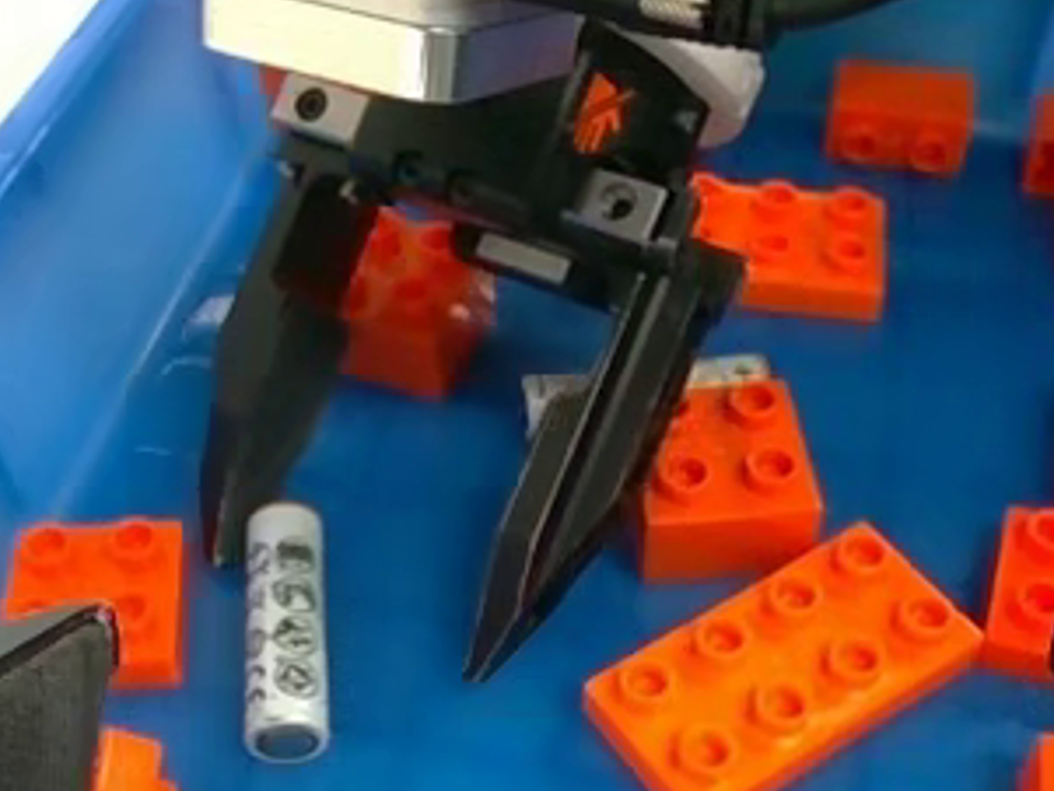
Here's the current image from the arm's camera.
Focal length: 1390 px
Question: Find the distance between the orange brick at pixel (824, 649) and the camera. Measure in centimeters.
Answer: 22.4 cm

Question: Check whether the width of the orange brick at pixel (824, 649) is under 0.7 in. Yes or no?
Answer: no

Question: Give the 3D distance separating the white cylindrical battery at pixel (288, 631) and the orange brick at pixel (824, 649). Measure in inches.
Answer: 3.4 in

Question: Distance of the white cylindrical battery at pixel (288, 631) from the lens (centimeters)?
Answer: 22.7 cm

